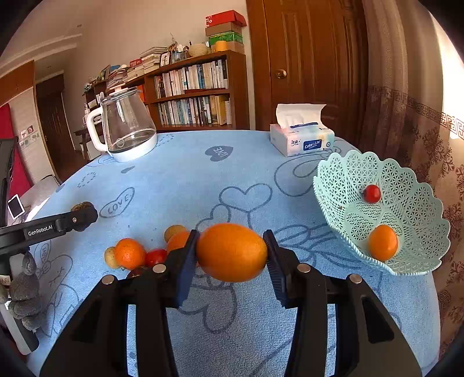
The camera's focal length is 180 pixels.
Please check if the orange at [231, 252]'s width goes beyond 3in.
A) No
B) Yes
A) No

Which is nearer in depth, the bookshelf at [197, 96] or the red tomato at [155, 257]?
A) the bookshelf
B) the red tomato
B) the red tomato

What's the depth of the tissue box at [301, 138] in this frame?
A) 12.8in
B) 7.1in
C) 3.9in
A) 12.8in

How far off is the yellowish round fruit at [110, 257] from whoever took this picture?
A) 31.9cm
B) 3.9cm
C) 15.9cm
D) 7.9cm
C) 15.9cm

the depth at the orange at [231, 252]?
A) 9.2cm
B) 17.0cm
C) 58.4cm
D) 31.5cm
A) 9.2cm

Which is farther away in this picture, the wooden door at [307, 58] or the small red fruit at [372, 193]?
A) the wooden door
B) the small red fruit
A) the wooden door

